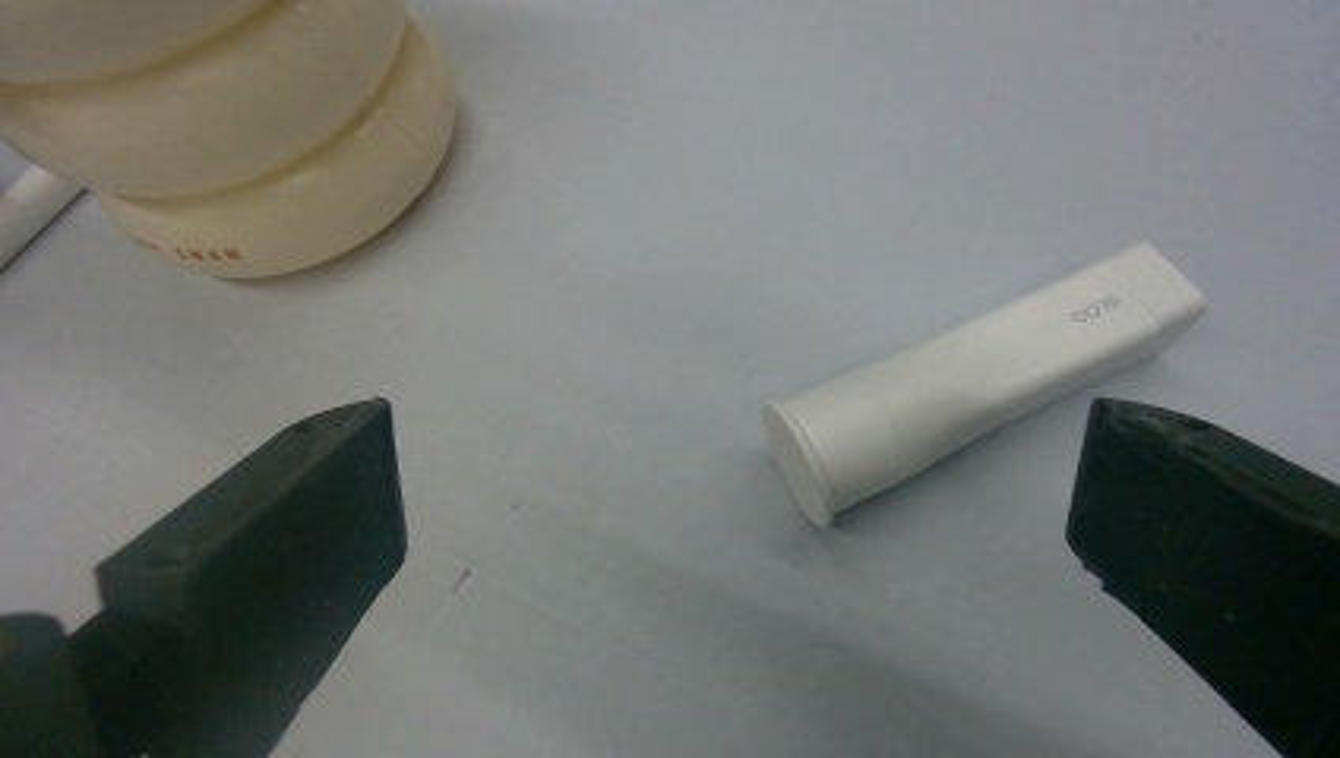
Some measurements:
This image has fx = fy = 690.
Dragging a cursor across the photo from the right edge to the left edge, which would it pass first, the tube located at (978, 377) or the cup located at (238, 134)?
the tube
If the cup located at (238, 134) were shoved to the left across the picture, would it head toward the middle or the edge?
the edge
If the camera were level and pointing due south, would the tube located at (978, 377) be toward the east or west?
west
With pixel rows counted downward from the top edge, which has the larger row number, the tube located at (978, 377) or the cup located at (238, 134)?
the tube
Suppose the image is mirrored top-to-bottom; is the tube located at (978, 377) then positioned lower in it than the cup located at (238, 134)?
no
